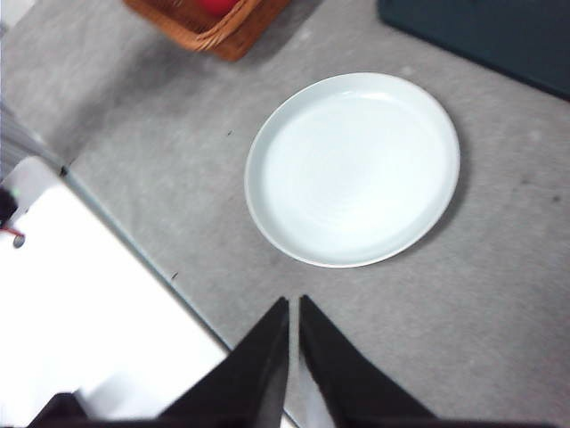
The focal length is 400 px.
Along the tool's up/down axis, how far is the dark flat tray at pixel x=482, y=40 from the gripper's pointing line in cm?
Shift 8.5 cm up to line up.
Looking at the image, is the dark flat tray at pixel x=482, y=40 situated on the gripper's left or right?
For the dark flat tray at pixel x=482, y=40, it's right.
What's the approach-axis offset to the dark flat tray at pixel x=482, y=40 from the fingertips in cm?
Around 28.5 cm to go.
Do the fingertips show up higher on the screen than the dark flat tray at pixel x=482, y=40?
No.
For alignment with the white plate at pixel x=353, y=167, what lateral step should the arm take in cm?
Approximately 5.4 cm right.
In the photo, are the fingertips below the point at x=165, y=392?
No.
